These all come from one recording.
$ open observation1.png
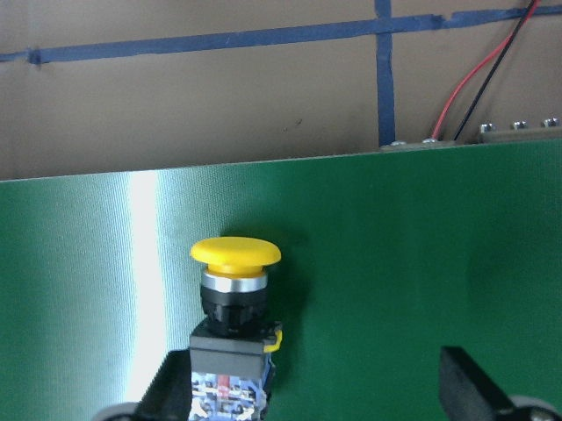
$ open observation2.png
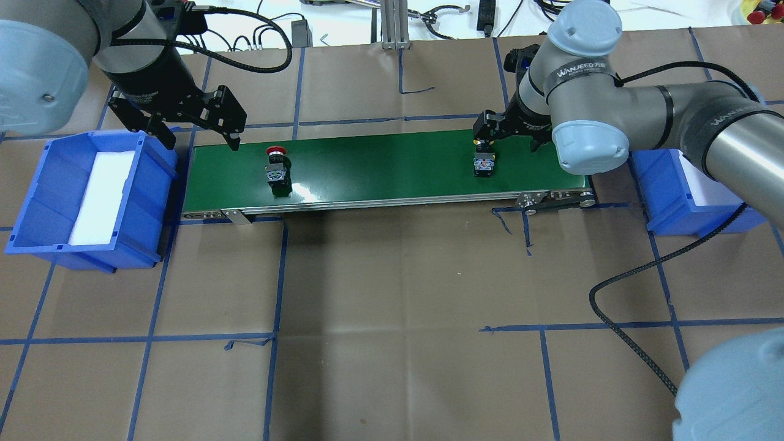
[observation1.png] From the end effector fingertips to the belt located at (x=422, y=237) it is 8 centimeters.
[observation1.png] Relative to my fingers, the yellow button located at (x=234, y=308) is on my left.
